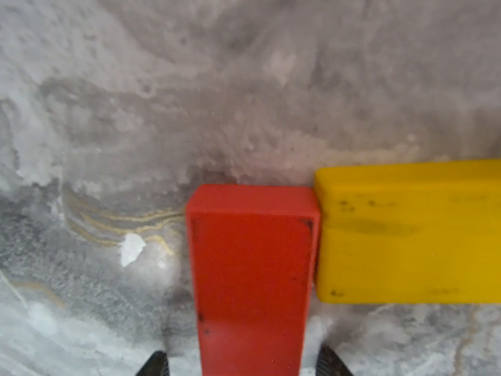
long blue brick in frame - No.
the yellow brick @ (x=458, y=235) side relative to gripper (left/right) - Right.
